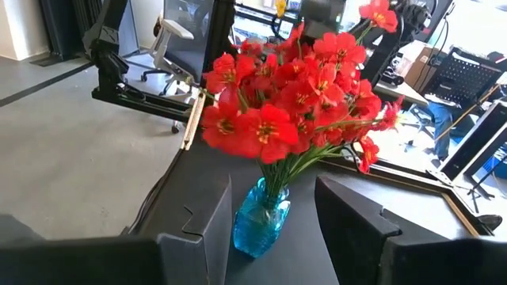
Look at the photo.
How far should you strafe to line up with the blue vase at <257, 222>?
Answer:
12 mm to the left
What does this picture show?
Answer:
A robot gripper's two dark fingers are on either side of a blue vase of red flowers on a dark surface, with an office chair and other equipment in the background.
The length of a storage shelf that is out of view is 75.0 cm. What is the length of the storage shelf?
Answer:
The storage shelf is 75.0 cm long.
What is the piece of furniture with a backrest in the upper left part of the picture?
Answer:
It is an office chair.
